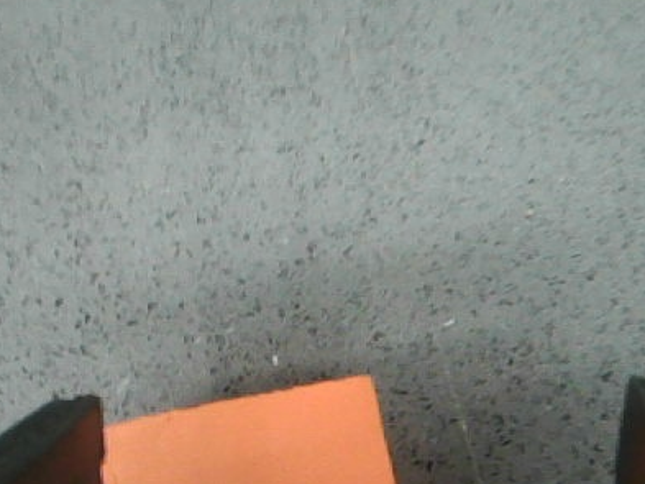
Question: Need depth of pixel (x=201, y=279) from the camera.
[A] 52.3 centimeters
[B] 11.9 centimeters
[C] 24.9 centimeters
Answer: [C]

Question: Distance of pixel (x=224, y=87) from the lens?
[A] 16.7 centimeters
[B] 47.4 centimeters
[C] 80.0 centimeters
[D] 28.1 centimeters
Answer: [D]

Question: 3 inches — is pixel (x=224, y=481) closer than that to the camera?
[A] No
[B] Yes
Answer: [A]

